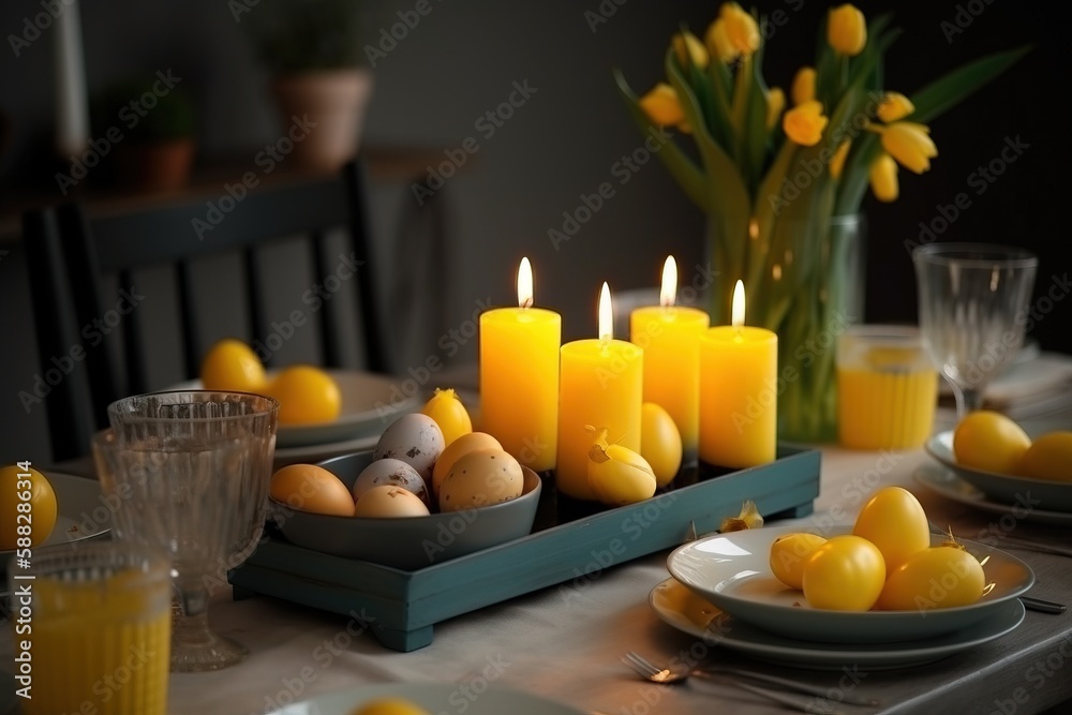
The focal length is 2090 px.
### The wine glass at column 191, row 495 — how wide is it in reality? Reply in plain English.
Looks like 0.09 m.

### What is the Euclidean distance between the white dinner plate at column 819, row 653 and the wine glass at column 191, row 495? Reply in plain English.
About 0.37 m.

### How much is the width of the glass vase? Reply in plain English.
It's about 0.13 m across.

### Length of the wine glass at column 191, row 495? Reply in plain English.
Looks like 0.16 m.

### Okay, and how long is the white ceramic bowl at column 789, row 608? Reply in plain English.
It's 0.22 m long.

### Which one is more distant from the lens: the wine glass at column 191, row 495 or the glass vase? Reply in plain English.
The glass vase, by depth.

